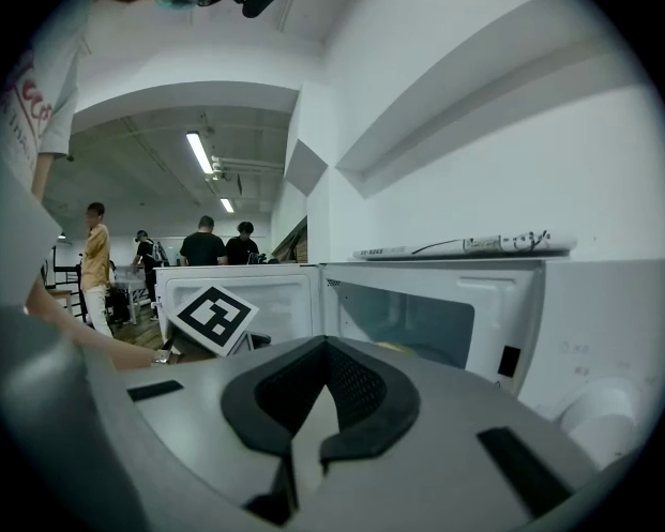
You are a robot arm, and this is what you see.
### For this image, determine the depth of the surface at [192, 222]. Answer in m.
Looking through the camera, the surface at [192, 222] is about 4.27 m away.

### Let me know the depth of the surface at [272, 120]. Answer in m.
The depth of the surface at [272, 120] is 1.86 m.

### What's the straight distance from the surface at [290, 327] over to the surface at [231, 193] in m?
As the crow flies, the surface at [290, 327] to the surface at [231, 193] is 4.74 m.

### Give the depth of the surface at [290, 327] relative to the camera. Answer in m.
The range from the camera to the surface at [290, 327] is 0.34 m.

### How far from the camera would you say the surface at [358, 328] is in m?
The camera sees the surface at [358, 328] at a depth of 0.42 m.

